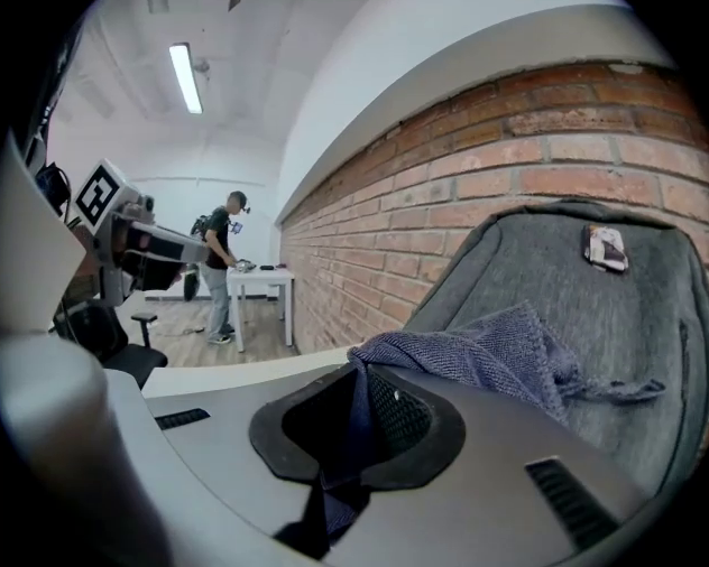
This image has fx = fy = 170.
Please tell me the depth of the spot at pixel <356, 211> as seen from the camera. Reply in plain English.
Roughly 0.62 m.
quick check: the spot at pixel <265, 158> or the spot at pixel <310, 317> closer to cam? Reply in plain English.
The spot at pixel <310, 317> is closest.
Next, the distance between the spot at pixel <265, 158> and the spot at pixel <356, 211>. Reply in plain English.
About 3.18 m, straight-line.
In three-dimensional space, how far apart are the spot at pixel <257, 297> and the spot at pixel <276, 231>? Reply in plain English.
About 1.29 m apart.
how far apart the spot at pixel <310, 317> and the spot at pixel <222, 268>
Reply in plain English.
Straight line: 1.13 m.
If I'm looking through this camera, how far away is the spot at pixel <276, 231>? Reply in plain English.
It's about 2.88 m away.
